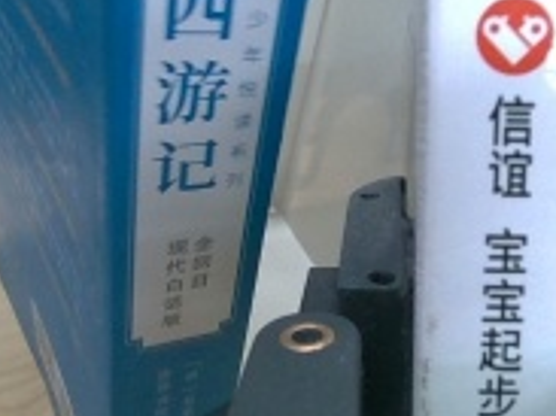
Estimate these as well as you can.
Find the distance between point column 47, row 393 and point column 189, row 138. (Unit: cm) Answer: 18.7 centimeters
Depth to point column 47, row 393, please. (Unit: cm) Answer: 25.9 centimeters
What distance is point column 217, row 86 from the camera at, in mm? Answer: 100 millimeters
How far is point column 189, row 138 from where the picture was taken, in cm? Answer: 10.5 centimeters
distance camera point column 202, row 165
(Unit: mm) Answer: 109 millimeters
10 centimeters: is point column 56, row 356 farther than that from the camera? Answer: yes
